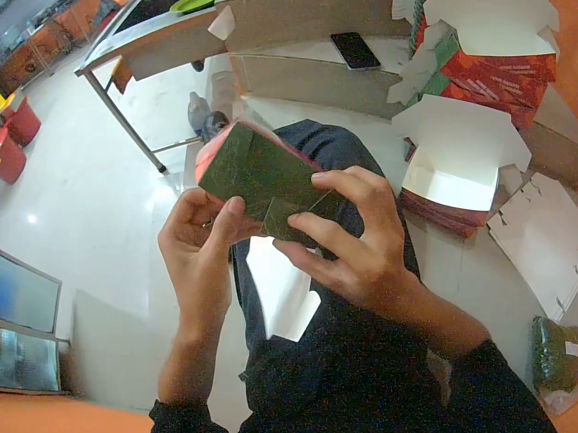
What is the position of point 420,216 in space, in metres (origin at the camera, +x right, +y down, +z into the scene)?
(0.264, 0.001, 0.528)

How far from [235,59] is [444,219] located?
64.0 centimetres

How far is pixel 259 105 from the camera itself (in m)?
0.745

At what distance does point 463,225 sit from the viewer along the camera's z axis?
482 millimetres

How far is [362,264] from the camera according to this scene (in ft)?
0.624

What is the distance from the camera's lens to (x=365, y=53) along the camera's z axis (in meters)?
0.570

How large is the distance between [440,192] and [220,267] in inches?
17.55

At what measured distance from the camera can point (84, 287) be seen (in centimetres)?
117.2

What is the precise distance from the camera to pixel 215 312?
232mm

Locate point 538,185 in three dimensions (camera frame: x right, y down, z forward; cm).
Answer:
(67.2, -8.5, 53.8)

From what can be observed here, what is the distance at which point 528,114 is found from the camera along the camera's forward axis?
35.2 cm

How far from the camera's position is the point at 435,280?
48.9 centimetres

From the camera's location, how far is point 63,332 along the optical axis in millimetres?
1030

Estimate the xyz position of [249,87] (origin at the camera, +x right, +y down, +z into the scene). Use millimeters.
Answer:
(-116, -367, 742)
